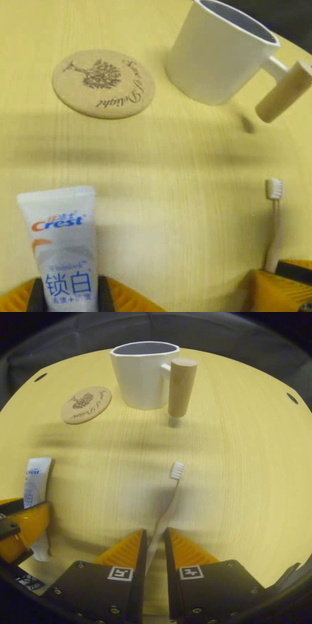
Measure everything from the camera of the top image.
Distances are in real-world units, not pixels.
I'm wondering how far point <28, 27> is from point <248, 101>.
They're about 29 centimetres apart.
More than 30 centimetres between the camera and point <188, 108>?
no
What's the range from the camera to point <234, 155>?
Somewhere near 24 centimetres.
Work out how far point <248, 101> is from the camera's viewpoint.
28 centimetres or so.
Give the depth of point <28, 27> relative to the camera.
It's about 22 centimetres away.
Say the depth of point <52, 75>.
The depth is 20 centimetres.
